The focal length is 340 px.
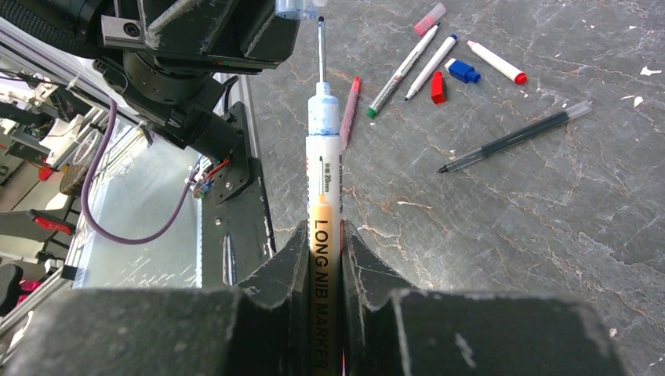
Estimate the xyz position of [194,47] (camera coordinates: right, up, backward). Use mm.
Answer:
(-56, 58, -139)

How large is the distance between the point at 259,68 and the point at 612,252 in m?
0.234

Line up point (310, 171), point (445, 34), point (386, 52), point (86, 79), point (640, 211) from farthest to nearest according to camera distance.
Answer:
point (86, 79)
point (386, 52)
point (445, 34)
point (640, 211)
point (310, 171)

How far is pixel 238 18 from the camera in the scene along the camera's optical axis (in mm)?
141

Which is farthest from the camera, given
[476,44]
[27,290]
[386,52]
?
[27,290]

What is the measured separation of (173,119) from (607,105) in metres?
0.343

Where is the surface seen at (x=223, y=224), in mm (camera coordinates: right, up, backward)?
(-143, -47, -454)

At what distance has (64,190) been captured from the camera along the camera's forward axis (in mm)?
1601

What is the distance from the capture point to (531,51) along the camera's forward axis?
301mm

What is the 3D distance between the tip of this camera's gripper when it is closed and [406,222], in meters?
0.164

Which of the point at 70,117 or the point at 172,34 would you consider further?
the point at 70,117

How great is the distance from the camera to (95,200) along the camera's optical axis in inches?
32.41

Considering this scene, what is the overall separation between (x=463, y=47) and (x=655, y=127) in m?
0.183

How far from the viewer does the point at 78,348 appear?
31 millimetres

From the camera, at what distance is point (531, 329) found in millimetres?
32

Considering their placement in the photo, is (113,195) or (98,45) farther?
(113,195)

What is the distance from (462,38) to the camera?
1.169 feet

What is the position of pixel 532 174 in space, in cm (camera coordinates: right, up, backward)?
(15.2, 1.1, -25.4)

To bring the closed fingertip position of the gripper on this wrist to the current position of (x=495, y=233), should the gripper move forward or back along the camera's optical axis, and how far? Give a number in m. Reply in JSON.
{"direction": "forward", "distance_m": 0.101}

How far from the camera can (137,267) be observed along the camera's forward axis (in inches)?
21.49

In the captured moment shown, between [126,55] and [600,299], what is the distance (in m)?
0.334

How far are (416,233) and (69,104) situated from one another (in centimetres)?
135.0

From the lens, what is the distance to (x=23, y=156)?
4029 mm

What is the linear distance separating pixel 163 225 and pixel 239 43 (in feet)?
1.585

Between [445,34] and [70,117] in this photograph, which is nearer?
[445,34]

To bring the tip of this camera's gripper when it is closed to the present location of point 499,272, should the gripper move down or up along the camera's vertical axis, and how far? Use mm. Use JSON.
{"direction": "down", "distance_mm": 42}

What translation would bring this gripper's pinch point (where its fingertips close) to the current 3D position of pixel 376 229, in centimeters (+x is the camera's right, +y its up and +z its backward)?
(4.4, -2.1, -16.4)
